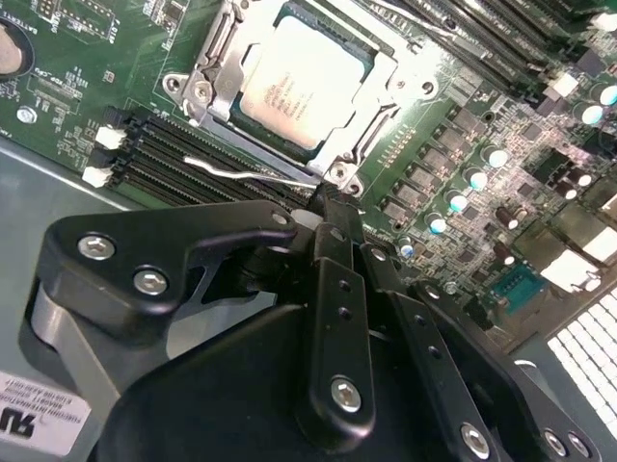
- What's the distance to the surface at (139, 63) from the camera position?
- Its depth is about 6.3 inches.
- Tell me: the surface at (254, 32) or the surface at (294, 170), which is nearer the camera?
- The surface at (254, 32) sits closer.
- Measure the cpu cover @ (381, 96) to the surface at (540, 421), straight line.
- 5.1 inches
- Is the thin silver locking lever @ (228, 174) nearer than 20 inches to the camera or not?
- yes
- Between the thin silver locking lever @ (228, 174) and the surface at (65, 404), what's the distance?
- It's about 4.4 inches.
